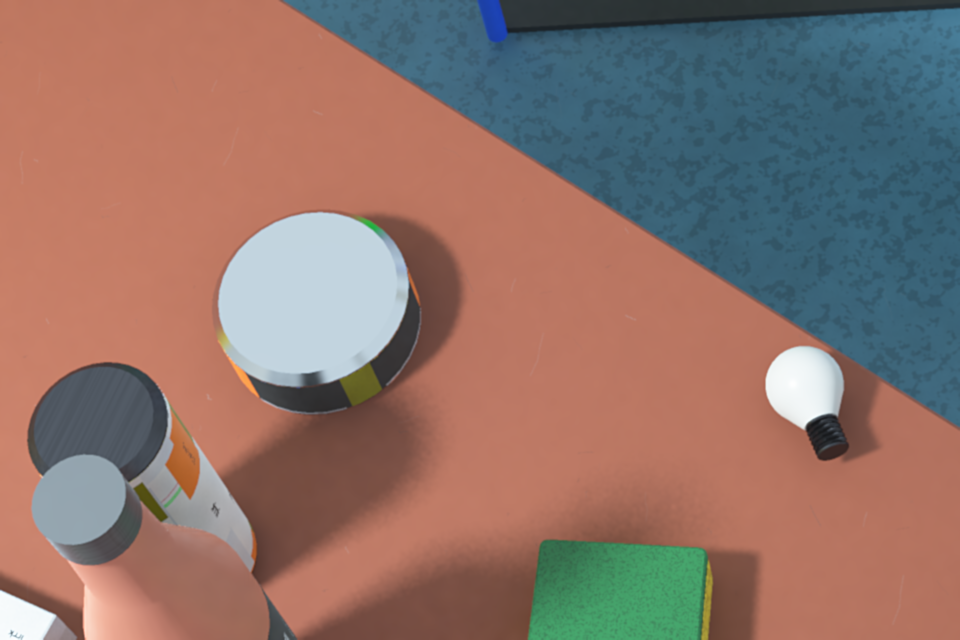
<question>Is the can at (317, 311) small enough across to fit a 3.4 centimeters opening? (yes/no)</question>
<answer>No</answer>
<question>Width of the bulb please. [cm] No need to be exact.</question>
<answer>I'd estimate 4 centimeters.</answer>
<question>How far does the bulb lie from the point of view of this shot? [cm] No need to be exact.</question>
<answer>Estimated at 88 centimeters.</answer>
